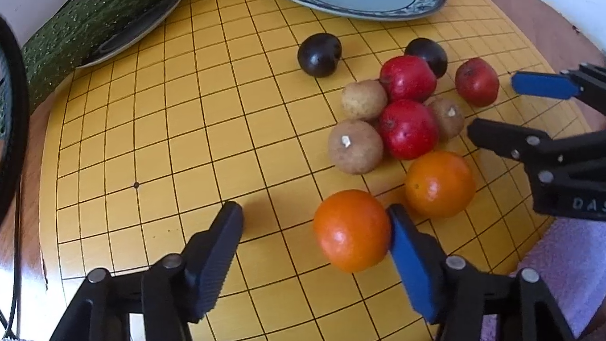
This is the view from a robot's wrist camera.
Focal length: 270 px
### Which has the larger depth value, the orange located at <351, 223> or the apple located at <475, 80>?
the apple

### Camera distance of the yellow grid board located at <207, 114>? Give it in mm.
150 millimetres

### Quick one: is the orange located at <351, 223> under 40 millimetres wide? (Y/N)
Y

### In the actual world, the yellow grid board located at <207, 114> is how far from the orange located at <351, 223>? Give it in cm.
10.2 centimetres

